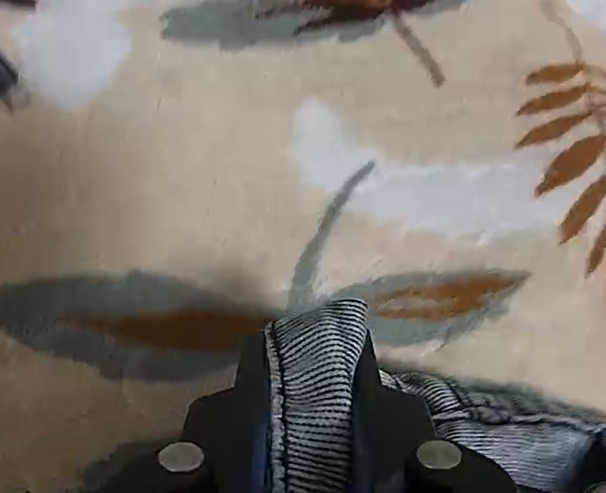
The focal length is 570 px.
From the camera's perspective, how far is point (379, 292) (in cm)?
17.3

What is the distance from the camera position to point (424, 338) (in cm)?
17.0

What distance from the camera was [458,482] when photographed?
7.2 cm

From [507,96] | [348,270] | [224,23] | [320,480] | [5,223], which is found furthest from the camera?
[507,96]

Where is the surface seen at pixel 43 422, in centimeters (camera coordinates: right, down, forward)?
(-6.4, 4.5, 12.8)

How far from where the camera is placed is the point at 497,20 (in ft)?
0.821

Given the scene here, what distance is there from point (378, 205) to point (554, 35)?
0.157m

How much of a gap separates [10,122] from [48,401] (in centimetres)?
8.6

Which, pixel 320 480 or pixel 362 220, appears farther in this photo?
pixel 362 220

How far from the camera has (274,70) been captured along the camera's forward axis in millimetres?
198

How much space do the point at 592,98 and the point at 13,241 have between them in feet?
0.842

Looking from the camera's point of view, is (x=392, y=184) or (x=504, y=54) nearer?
(x=392, y=184)

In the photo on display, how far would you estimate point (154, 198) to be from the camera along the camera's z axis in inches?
6.48

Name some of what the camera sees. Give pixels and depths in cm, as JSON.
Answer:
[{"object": "cream blanket", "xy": [116, 194], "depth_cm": 16.1}]

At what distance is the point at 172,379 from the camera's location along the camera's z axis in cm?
14.5

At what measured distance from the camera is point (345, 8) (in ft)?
0.732

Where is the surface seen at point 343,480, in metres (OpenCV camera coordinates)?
(0.008, 0.046, 0.105)

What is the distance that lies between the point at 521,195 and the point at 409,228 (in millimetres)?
55
